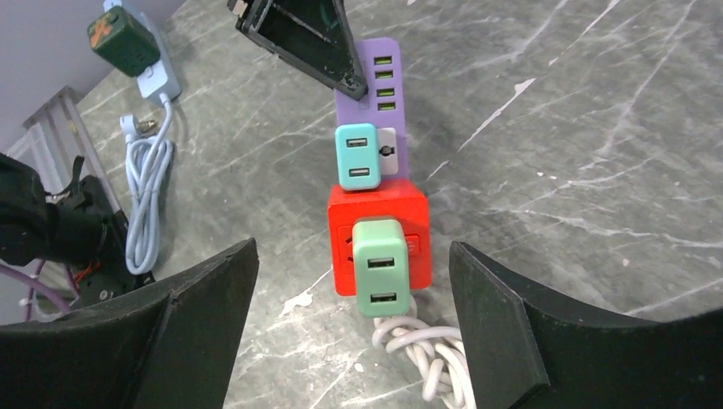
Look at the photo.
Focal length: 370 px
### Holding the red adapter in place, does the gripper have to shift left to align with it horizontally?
No.

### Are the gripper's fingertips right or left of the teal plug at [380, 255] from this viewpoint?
left

